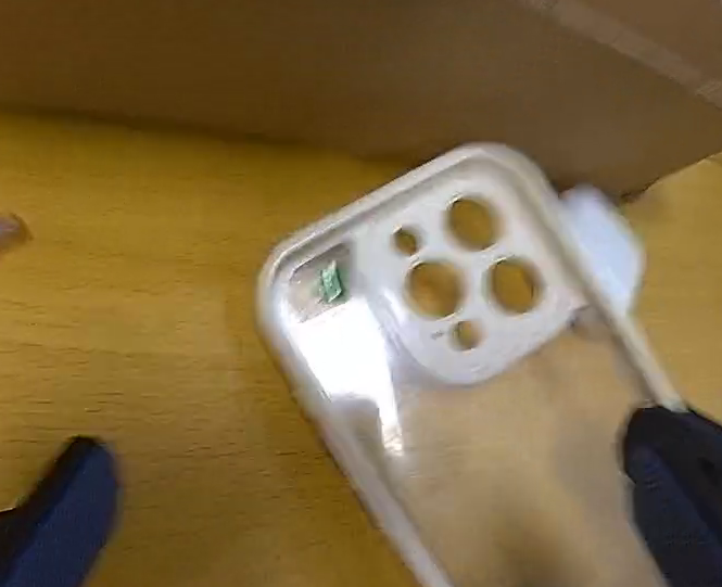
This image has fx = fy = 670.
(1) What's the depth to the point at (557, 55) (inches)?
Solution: Roughly 5.6 inches from the viewpoint.
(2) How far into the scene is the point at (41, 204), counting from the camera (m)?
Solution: Somewhere near 0.138 meters.
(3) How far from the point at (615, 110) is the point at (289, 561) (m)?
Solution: About 0.149 meters, straight-line.
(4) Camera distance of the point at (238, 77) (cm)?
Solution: About 14.0 centimeters.
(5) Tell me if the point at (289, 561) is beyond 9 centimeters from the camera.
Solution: Yes.
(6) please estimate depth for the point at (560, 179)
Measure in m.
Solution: 0.237 meters.
